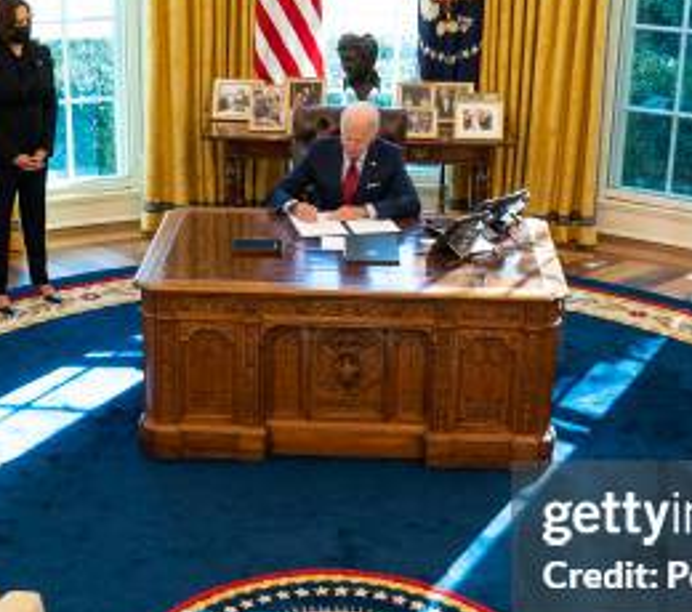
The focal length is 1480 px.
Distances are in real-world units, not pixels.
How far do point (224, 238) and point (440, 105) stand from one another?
8.40ft

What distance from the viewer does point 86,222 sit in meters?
9.23

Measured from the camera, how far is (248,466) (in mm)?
6129

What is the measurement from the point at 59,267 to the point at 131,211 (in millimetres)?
1042

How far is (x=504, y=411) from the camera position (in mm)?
6080

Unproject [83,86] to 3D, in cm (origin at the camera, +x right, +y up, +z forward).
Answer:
(-160, 134, 906)

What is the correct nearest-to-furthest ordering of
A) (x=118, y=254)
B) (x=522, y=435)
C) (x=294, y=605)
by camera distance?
(x=294, y=605) → (x=522, y=435) → (x=118, y=254)

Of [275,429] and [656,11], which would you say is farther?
[656,11]

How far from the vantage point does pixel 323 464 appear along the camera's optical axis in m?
6.16

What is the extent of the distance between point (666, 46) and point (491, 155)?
134cm

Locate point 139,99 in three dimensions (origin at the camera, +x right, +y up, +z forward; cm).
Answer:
(-128, 128, 919)

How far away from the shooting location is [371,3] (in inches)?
366

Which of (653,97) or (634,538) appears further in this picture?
(653,97)

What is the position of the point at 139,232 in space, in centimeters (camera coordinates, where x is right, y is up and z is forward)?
(-127, 45, 910)

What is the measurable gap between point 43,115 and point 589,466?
125 inches

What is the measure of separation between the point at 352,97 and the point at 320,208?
2.15 meters

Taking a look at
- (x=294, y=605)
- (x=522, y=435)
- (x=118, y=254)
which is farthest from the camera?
(x=118, y=254)

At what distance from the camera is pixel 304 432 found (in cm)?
616

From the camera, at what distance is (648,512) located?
6.10 metres

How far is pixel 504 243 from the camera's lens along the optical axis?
250 inches

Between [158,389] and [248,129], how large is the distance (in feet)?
9.21

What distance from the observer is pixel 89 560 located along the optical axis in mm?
5422

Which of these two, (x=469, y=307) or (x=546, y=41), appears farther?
(x=546, y=41)
